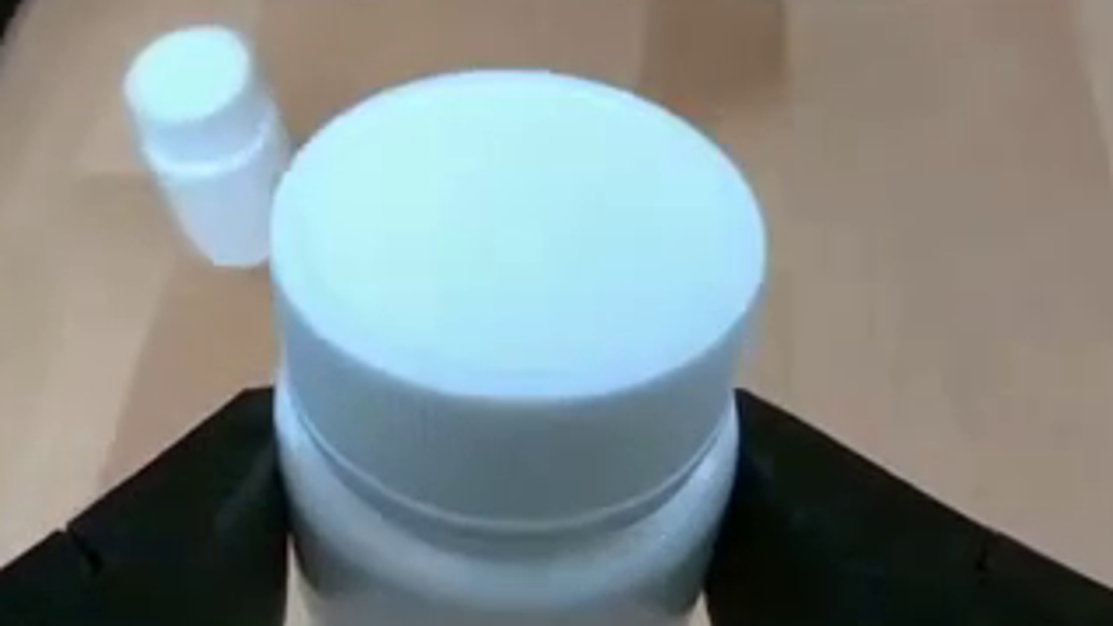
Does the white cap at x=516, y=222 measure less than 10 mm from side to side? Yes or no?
no
